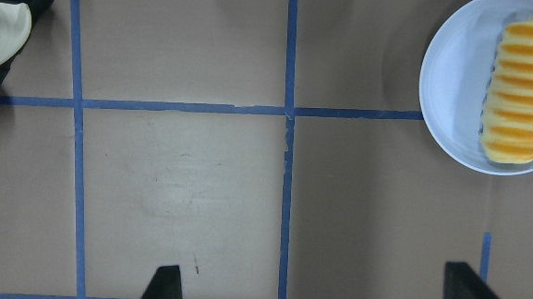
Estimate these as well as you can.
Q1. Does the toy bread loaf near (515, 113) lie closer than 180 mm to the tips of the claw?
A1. nope

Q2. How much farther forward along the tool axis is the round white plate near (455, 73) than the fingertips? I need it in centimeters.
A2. 33.3 cm

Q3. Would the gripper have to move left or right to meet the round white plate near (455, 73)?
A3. right

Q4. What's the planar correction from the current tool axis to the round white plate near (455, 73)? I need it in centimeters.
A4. 18.6 cm to the right, 7.2 cm up

